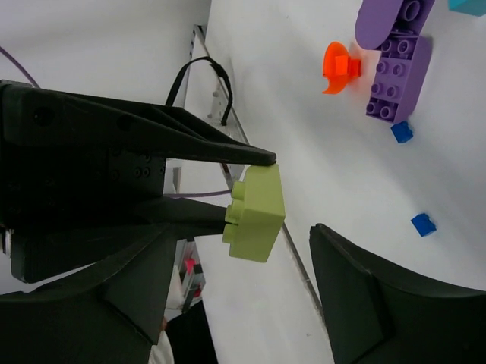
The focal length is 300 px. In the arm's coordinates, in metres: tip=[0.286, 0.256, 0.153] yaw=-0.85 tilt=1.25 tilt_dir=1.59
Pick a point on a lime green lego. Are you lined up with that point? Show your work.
Lime green lego: pixel (255, 215)
Going straight down, the gripper lands at: (242, 229)
Offset right in the image: about 0.014 m
Offset up in the image: about 0.010 m
Image right, in the arm's axes = (cos(yaw), sin(yaw)) = (cos(-0.85), sin(-0.85)) = (0.660, -0.751)
Image up, in the arm's axes = (-sin(yaw), cos(yaw)) = (0.751, 0.660)
Move = offset right * image right + offset up * image up = 0.014 * (0.660, -0.751) + 0.010 * (0.751, 0.660) = (0.017, -0.004) m
Goal = tip + move = (0.286, 0.256) + (0.017, -0.004) = (0.303, 0.252) m
Distance to move = sqrt(0.017^2 + (-0.004)^2) = 0.017 m
Lined up (within 0.02 m)? 0.017 < 0.02, so yes
